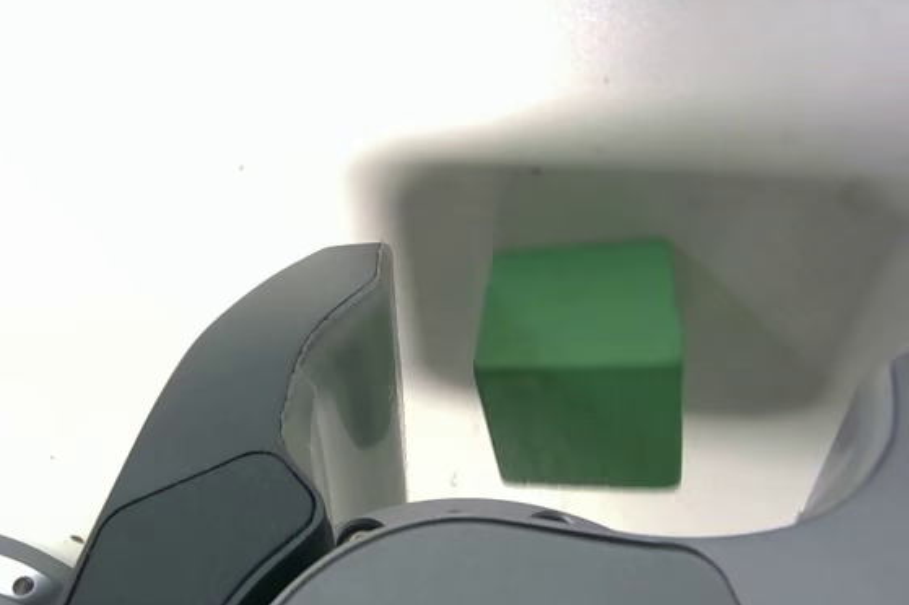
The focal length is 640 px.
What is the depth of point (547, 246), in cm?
15.2
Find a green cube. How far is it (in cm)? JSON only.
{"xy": [578, 356], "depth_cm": 12.4}
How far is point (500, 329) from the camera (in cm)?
13.4
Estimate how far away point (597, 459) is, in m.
0.137
